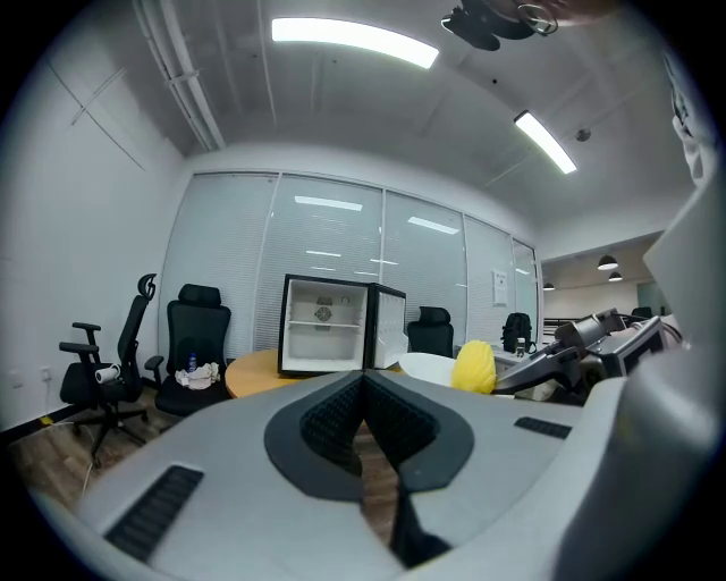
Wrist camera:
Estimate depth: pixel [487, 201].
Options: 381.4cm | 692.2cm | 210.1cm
210.1cm
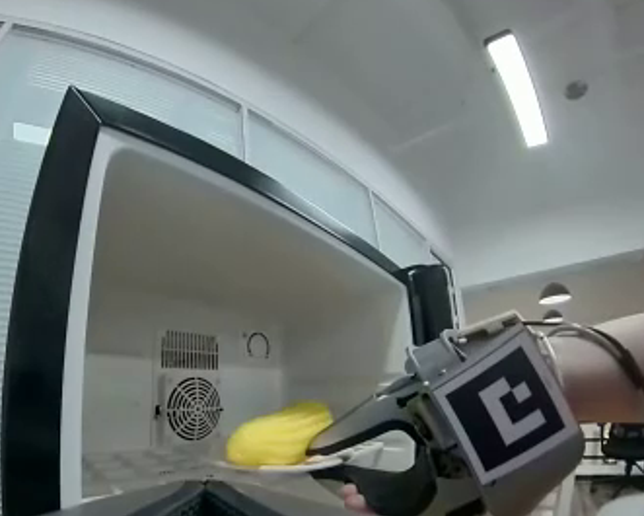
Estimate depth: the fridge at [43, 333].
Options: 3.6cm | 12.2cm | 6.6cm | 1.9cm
6.6cm
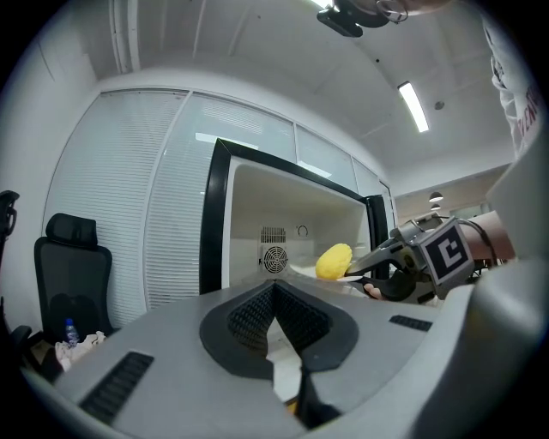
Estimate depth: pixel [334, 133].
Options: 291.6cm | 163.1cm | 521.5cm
163.1cm
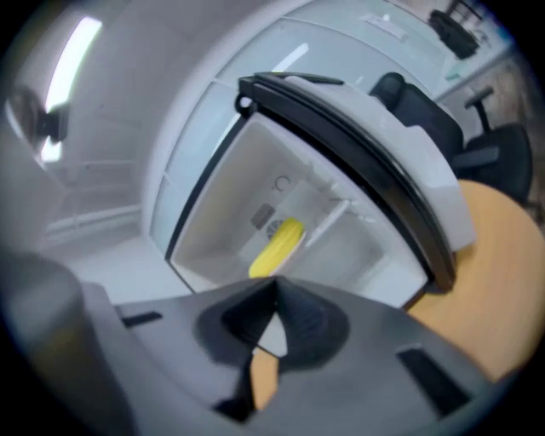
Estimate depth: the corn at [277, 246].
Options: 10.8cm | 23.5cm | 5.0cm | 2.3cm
23.5cm
